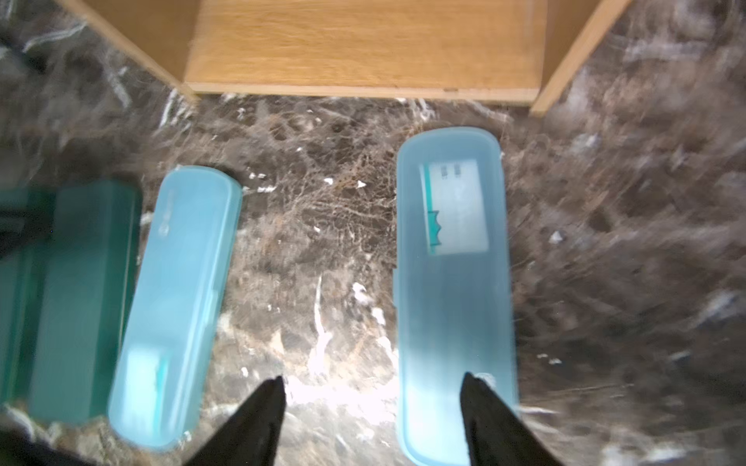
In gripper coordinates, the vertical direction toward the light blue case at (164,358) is down.
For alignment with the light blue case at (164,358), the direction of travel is left.
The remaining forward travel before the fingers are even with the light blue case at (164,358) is 8.6 cm.
